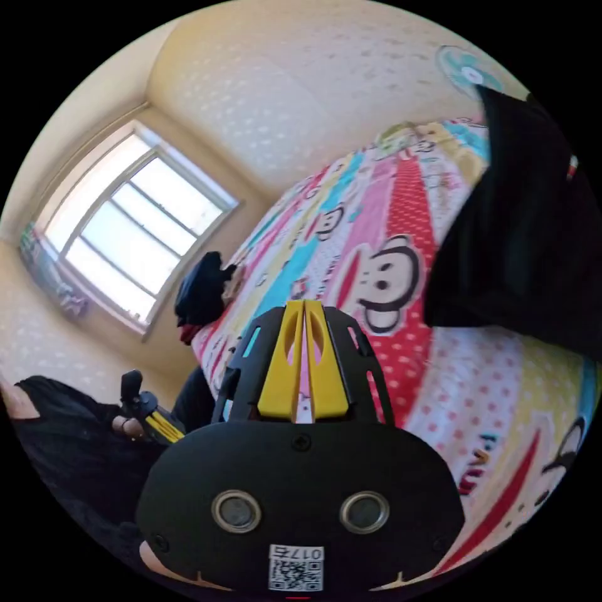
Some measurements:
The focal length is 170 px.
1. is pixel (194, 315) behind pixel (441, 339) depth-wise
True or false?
True
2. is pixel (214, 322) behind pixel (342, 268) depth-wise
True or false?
True
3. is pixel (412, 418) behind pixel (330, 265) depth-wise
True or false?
False
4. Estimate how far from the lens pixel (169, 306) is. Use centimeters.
Around 128.4 cm.
